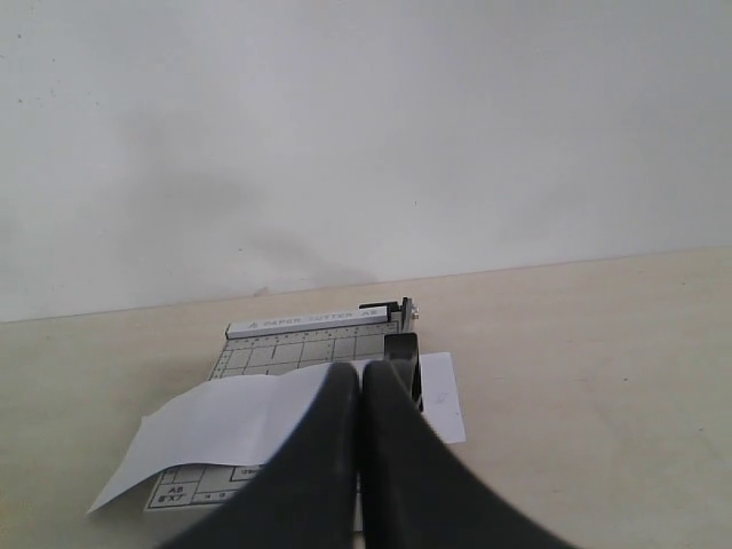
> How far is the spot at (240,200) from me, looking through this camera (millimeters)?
Approximately 678 mm.
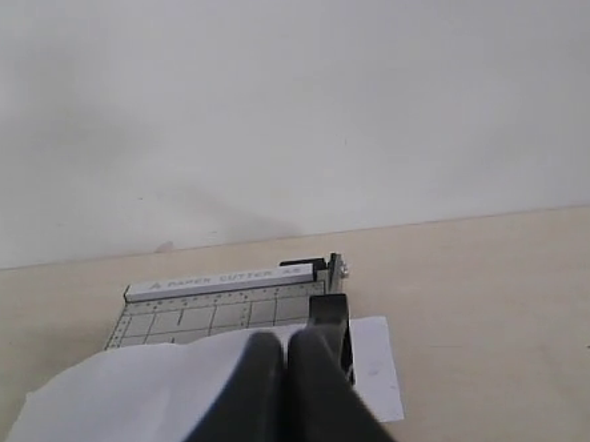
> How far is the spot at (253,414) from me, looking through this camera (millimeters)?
Approximately 88 mm.
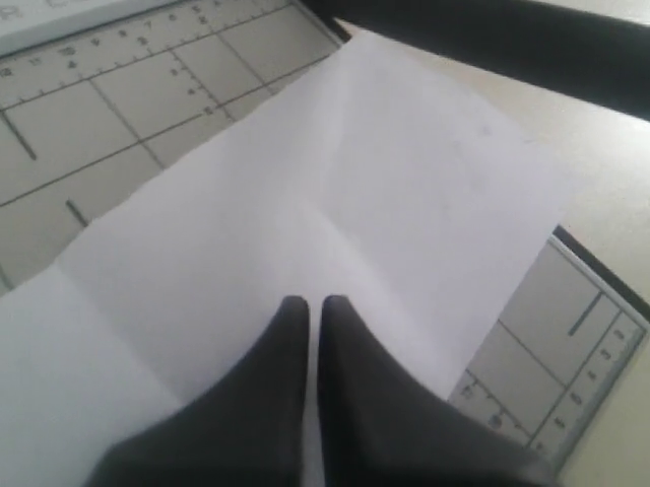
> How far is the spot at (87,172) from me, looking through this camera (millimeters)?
Approximately 144 mm.
